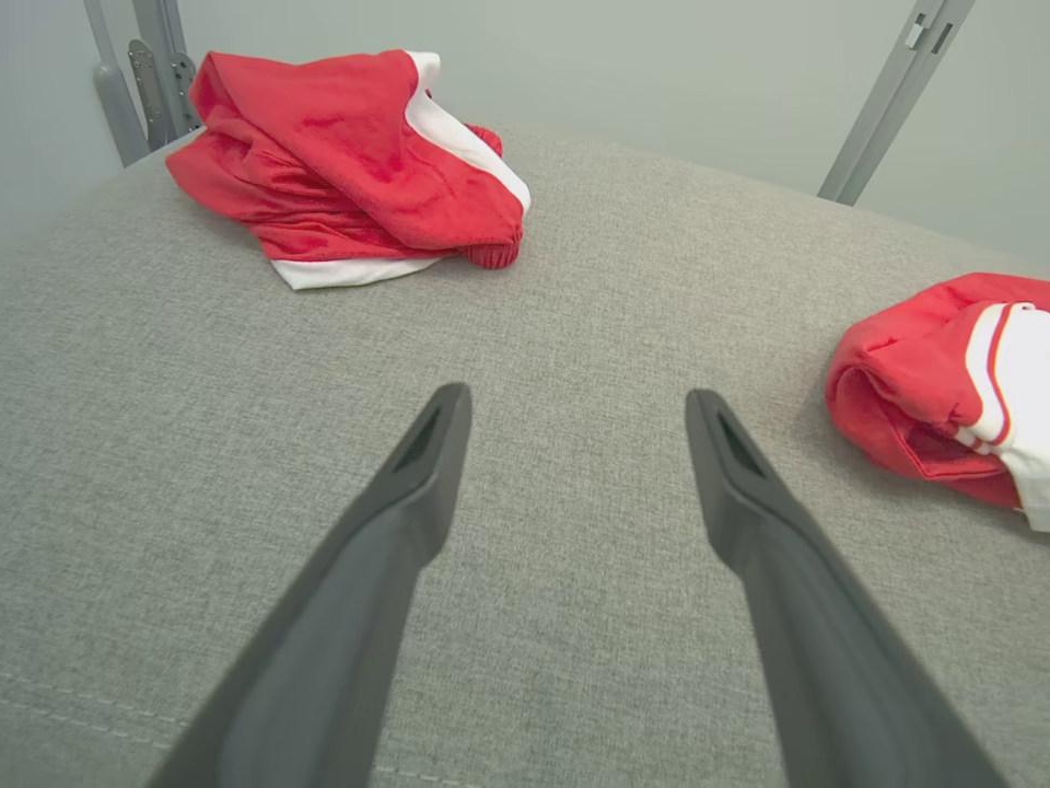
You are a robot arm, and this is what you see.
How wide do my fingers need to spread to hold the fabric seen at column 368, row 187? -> 4in
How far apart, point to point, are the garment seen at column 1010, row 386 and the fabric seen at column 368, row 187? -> 11in
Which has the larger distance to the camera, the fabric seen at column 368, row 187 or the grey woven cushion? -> The fabric
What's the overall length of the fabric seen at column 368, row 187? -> 6in
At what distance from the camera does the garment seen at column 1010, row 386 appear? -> 9in
